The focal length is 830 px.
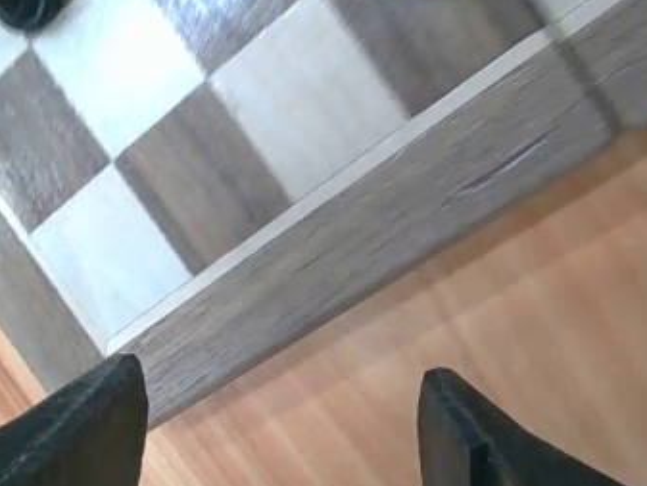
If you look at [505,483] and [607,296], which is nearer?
[505,483]

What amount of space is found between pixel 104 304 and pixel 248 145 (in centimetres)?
5.4

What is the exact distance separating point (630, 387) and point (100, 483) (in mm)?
120

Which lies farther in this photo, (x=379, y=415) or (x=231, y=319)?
(x=379, y=415)

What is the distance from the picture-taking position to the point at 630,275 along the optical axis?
17.6 centimetres

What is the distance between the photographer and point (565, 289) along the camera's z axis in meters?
0.181

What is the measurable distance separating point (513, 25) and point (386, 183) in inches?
1.45

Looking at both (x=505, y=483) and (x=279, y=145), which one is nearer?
(x=505, y=483)

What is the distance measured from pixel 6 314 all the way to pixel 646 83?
5.95 inches

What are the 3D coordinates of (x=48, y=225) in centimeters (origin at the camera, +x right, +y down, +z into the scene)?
(-6.3, -0.4, 18.9)

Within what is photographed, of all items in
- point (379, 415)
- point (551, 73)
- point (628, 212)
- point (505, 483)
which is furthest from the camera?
point (379, 415)

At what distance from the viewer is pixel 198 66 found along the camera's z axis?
16.7 centimetres

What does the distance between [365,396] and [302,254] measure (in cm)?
5.1

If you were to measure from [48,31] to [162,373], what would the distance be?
0.079m

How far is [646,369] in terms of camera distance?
0.180 meters

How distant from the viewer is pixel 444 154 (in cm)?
15.6

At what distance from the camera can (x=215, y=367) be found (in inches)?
7.25

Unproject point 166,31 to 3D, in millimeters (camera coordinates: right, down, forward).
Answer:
(-32, -42, 168)

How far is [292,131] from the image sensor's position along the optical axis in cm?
16.4

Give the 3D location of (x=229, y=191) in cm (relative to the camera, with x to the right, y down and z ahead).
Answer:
(-2.0, -1.1, 17.2)

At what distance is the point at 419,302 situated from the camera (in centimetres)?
19.3

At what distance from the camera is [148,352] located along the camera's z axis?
0.189 m

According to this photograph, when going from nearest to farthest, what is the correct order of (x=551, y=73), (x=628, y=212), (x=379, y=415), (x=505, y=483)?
1. (x=505, y=483)
2. (x=551, y=73)
3. (x=628, y=212)
4. (x=379, y=415)
